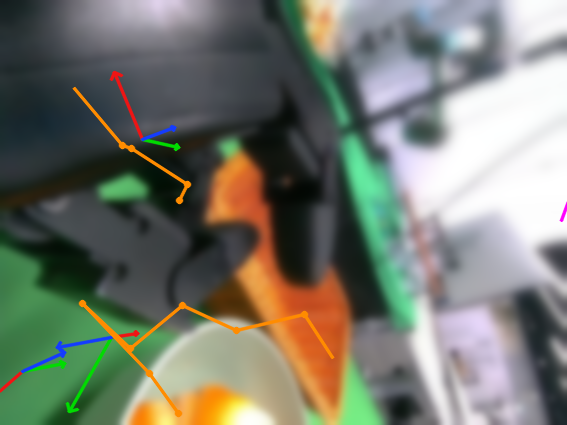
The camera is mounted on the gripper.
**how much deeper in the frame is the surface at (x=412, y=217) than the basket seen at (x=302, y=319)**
26.0 inches

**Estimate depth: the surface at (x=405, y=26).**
45.2 inches

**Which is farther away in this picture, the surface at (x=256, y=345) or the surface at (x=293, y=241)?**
The surface at (x=256, y=345)

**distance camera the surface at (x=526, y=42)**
56.9 inches

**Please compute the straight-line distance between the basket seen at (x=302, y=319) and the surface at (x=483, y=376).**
255.4 inches

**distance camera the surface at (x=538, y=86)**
60.4 inches

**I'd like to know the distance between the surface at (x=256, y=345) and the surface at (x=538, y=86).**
72.0 inches

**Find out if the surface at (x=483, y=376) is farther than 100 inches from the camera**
Yep

